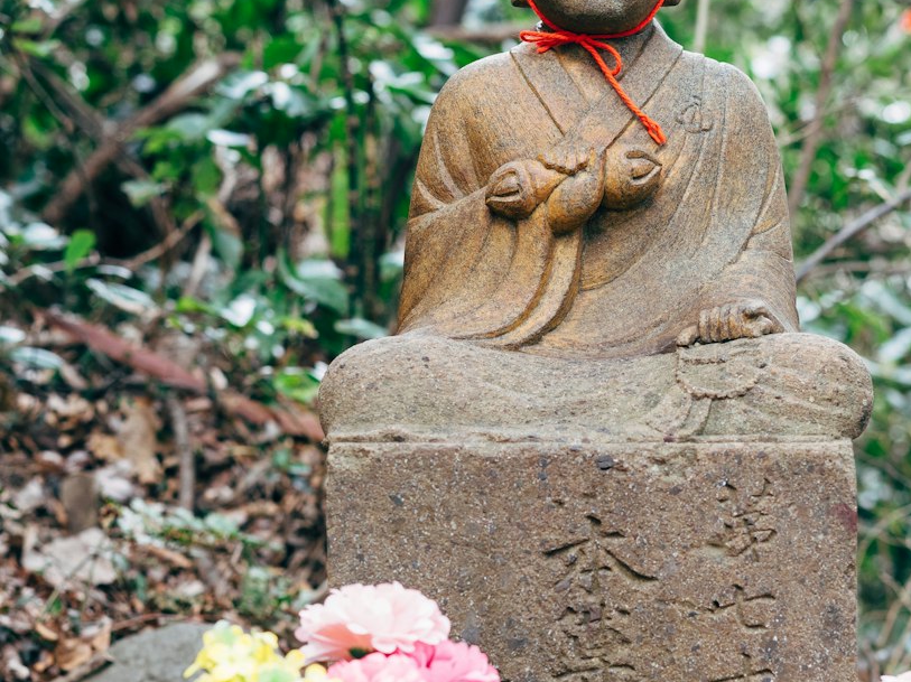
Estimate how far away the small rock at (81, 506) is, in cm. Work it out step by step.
Edges: (72, 473), (88, 528)
Real size ≈ 16.5 cm
Size in the image = sqrt((88 - 72)^2 + (528 - 473)^2) = 57 px
Focal length ≈ 1760 px
Depth = focal length * real size / size in the image = 1760 * 16.5 / 57 = 509.5 cm
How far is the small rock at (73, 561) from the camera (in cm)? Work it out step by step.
Edges: (22, 563), (121, 557)
Real size ≈ 26.9 cm
Size in the image = sqrt((121 - 22)^2 + (563 - 557)^2) = 99 px
Depth = focal length * real size / size in the image = 1760 * 26.9 / 99 = 478.2 cm
